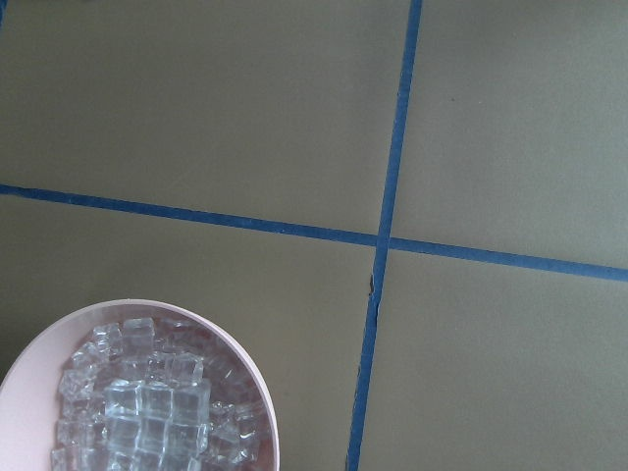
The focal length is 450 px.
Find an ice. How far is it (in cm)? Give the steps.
Position in the image: (138, 331)
Edges: (137, 319), (139, 354)
Apparent size = √((139 - 137)² + (354 - 319)²) = 35 px
True size ≈ 2.7 cm
Distance from the camera = focal length · true size / apparent size = 450 · 2.7 / 35 = 34.7 cm
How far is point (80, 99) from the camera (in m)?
0.43
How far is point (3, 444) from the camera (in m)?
0.32
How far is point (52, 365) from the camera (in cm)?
34.2
